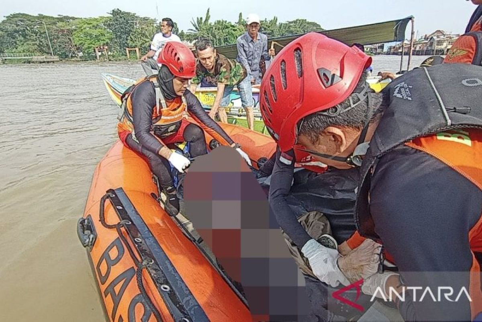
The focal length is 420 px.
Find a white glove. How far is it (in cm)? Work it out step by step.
Pixel: (324, 263)
Opposite edges: (307, 241), (344, 285)
Span in the image = sqrt((344 - 307)^2 + (285 - 241)^2) = 57 px
Actual span: about 17.9 cm
Distance from the camera = focal length * actual span / span in the image = 420 * 17.9 / 57 = 131.9 cm
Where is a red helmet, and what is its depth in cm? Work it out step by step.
Pixel: (307, 82)
Opposite edges: (265, 123), (347, 46)
Span in the image = sqrt((347 - 265)^2 + (123 - 46)^2) = 112 px
Actual span: about 28.0 cm
Distance from the camera = focal length * actual span / span in the image = 420 * 28.0 / 112 = 105.0 cm
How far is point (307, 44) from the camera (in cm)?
105.3
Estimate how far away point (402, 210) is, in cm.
83.9
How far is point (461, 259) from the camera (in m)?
0.818
